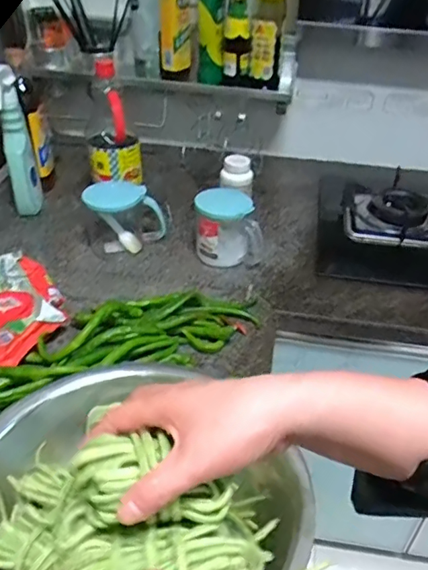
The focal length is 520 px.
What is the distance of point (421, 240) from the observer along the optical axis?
0.93 meters

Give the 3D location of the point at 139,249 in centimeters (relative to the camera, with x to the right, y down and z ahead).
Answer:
(-12.7, -6.0, 90.7)

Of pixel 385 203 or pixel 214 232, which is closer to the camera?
pixel 214 232

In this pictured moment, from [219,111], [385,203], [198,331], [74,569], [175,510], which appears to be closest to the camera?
[74,569]

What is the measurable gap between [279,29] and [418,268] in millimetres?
521

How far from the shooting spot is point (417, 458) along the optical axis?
291mm

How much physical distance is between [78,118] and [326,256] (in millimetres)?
639

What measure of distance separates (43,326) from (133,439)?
411mm

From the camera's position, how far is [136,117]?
3.820 feet

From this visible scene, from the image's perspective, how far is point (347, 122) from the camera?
4.033 feet

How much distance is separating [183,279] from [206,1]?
53.2 cm

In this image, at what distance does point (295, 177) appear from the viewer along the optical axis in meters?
1.16

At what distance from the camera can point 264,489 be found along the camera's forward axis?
43.4 cm

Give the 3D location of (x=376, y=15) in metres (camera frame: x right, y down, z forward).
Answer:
(0.350, -0.577, 1.137)

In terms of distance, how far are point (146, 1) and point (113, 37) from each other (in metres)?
0.14

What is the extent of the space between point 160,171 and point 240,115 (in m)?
0.23

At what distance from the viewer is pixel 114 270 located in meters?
0.88

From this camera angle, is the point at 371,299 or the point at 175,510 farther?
the point at 371,299

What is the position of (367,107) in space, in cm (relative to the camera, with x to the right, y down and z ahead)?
(33.8, -39.0, 115.5)

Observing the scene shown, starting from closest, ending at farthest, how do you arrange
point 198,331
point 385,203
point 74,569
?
point 74,569 < point 198,331 < point 385,203

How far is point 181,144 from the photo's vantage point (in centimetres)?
117.3

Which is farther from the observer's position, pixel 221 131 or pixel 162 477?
pixel 221 131

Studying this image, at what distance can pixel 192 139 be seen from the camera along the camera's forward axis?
115.6cm
